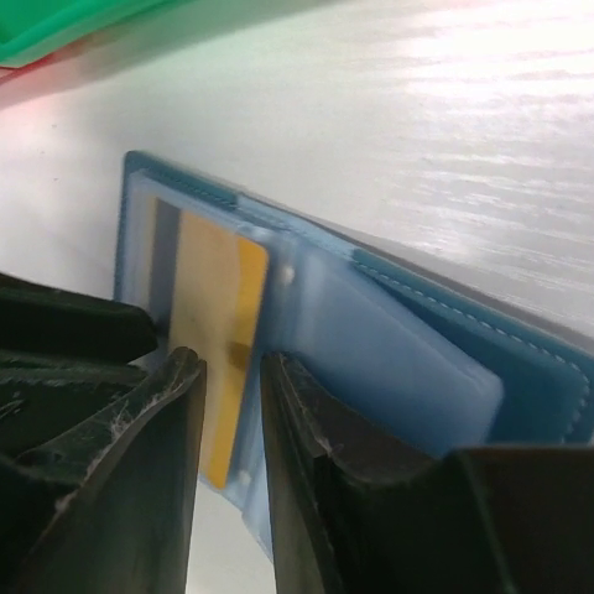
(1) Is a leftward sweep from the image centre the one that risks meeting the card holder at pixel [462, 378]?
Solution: no
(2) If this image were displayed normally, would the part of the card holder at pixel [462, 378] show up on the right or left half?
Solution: right
